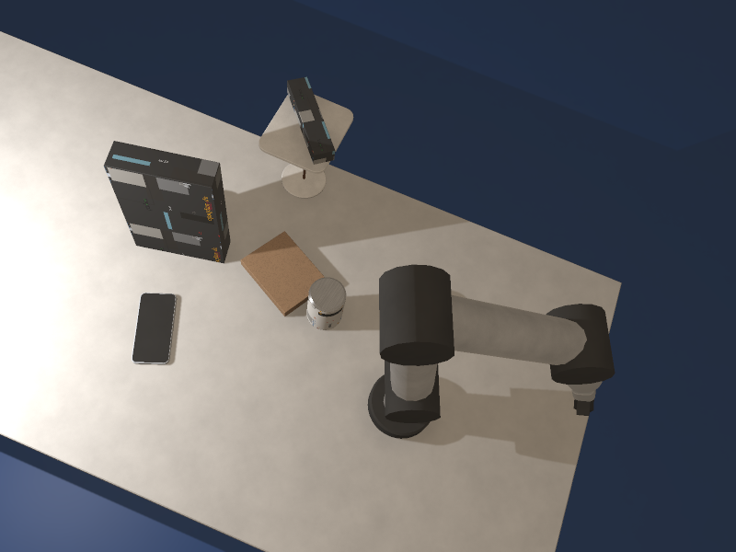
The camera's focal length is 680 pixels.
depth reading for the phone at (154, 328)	136 cm.
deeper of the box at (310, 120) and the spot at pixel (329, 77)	The spot at pixel (329, 77).
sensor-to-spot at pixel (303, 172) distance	153 cm.
